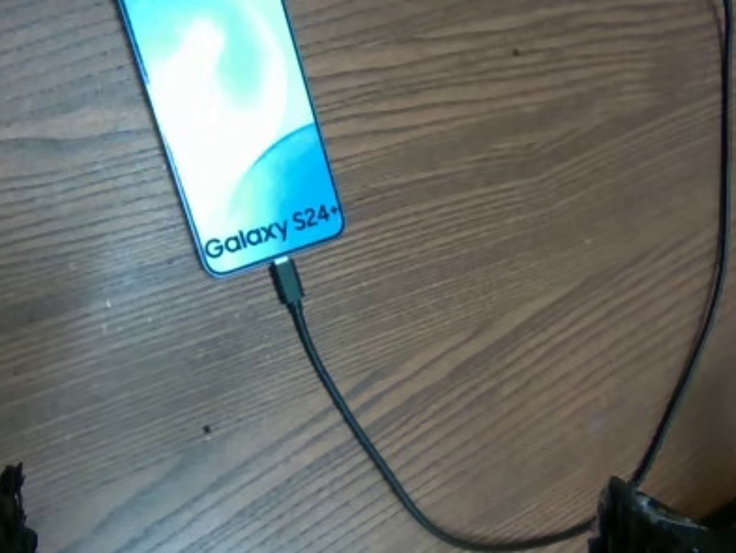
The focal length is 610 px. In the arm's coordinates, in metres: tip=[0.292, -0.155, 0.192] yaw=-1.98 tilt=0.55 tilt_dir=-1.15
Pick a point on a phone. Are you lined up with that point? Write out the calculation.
Phone: at (203, 8)
Where the gripper would land: (143, 350)
Offset right in the image ≈ 0.026 m
Offset up in the image ≈ 0.154 m
Image right, in the arm's axes = (cos(yaw), sin(yaw)) = (cos(-1.98), sin(-1.98)) = (-0.398, -0.917)
Image up, in the arm's axes = (-sin(yaw), cos(yaw)) = (0.917, -0.398)
Move = offset right × image right + offset up × image up = 0.026 × (-0.398, -0.917) + 0.154 × (0.917, -0.398) = (0.131, -0.085) m
Target = tip + move = (0.292, -0.155) + (0.131, -0.085) = (0.423, -0.240) m
Length of the move = √(0.131² + (-0.085)²) = 0.156 m
Lined up (within 0.02 m)? 0.156 ≥ 0.02, so no
